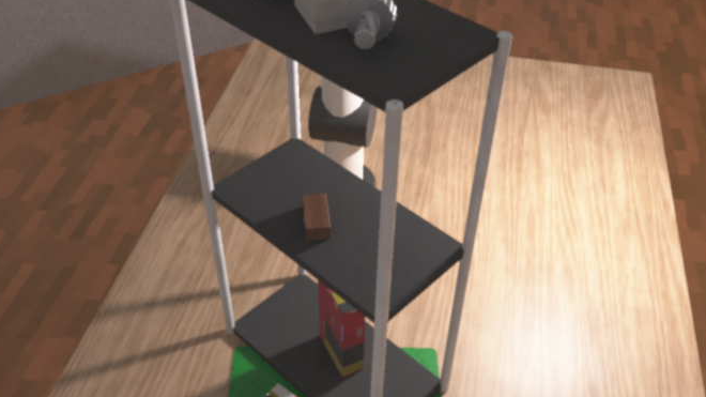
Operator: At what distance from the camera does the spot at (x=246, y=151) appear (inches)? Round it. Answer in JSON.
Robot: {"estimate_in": 62}
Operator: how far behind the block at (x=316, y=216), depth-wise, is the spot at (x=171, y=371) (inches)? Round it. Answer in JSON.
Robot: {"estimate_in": 9}
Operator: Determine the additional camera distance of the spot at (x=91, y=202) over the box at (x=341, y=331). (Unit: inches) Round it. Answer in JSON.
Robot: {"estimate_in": 68}
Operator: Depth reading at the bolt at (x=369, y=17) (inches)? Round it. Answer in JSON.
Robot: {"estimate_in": 27}
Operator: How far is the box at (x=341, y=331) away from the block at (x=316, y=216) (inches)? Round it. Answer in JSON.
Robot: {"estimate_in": 8}
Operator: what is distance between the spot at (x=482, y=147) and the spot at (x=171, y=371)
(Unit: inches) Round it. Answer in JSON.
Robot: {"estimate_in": 25}
